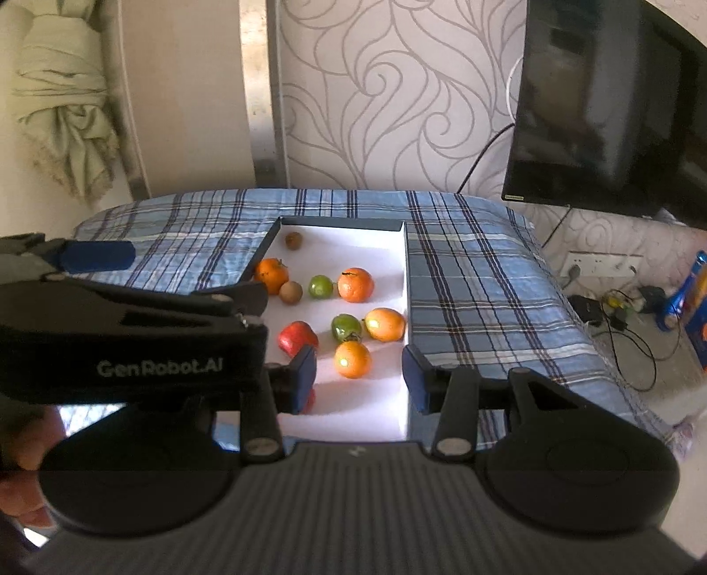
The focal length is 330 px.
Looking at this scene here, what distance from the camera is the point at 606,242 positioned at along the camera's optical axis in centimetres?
74.6

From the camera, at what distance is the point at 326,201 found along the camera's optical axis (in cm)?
53.0

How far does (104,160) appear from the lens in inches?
20.72

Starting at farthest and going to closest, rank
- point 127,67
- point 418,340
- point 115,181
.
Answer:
point 115,181, point 127,67, point 418,340

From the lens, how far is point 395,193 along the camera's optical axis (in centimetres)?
55.0

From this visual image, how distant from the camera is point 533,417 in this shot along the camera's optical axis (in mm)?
61

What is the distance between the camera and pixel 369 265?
40.4 cm

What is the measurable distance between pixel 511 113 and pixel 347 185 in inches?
14.66

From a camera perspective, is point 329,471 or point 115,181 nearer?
point 329,471

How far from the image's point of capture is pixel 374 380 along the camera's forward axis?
27.2cm

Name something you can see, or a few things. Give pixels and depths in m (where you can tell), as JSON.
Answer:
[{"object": "red apple", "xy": [298, 337]}, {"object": "green tomato", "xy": [346, 327], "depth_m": 0.291}, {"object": "white tray", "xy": [340, 224], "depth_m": 0.431}, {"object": "kiwi", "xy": [290, 292], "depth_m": 0.338}, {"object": "plaid cloth", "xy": [477, 283], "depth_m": 0.382}]

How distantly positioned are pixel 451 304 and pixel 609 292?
875 millimetres

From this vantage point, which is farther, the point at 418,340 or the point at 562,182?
the point at 562,182

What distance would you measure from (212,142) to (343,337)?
0.512 m

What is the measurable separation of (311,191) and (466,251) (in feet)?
0.896

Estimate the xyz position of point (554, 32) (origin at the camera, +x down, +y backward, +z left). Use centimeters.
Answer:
(-42.1, -38.2, -34.5)

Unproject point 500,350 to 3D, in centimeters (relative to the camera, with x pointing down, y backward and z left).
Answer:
(7.8, -30.0, -14.1)

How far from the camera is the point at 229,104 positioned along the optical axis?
1.741 ft
